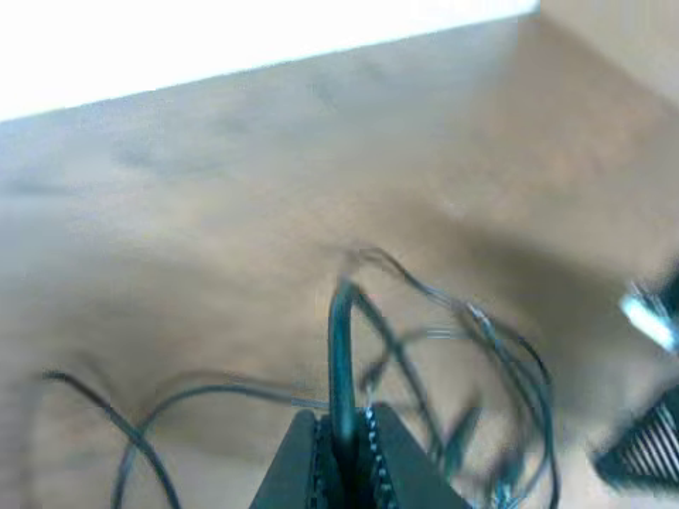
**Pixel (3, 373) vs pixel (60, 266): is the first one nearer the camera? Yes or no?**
yes

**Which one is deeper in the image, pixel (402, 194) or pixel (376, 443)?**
pixel (402, 194)

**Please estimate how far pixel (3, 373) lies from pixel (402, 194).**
0.366 m

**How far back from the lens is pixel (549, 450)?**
0.354 m

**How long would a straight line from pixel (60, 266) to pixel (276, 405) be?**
0.199 m

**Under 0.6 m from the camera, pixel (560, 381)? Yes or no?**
yes

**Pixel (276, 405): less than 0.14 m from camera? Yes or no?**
no

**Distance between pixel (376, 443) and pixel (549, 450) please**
0.344 m

